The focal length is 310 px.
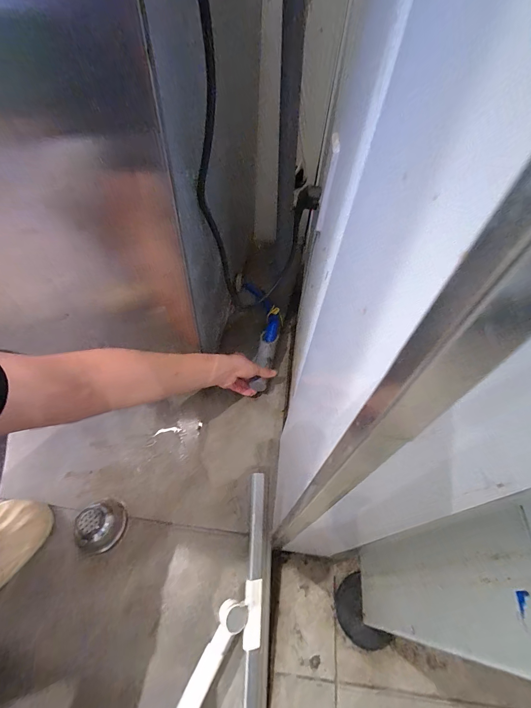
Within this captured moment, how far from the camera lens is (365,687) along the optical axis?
0.462 m

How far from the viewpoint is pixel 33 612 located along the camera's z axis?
18.90 inches

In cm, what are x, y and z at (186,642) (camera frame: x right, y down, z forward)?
(-12.0, 44.0, 47.2)

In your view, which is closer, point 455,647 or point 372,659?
point 455,647

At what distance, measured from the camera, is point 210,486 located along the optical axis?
61.4 cm

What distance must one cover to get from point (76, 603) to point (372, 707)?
47.2 centimetres

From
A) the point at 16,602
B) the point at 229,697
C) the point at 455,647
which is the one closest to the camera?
the point at 455,647

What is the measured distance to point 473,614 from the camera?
0.277 m

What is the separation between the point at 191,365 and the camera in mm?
488

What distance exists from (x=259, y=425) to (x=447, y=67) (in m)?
1.030

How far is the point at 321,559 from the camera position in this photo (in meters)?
0.548

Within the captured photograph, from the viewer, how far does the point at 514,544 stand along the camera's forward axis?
24.5cm

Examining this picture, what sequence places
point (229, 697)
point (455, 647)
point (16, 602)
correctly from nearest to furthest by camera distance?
point (455, 647) < point (229, 697) < point (16, 602)

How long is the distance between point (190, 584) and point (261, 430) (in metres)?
0.296

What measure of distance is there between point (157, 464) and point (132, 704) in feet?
1.074

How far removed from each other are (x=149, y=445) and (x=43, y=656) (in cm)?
32.7

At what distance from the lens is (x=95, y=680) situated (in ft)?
1.454

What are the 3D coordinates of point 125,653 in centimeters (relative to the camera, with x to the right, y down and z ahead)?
(-20.8, 44.6, 45.9)

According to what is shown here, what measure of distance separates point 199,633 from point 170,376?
1.321ft

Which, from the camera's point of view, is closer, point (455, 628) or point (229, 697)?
point (455, 628)

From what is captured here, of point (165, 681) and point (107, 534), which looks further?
point (107, 534)

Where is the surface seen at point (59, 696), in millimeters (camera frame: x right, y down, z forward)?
(-289, 481, 433)

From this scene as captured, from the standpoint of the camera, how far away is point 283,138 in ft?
1.760
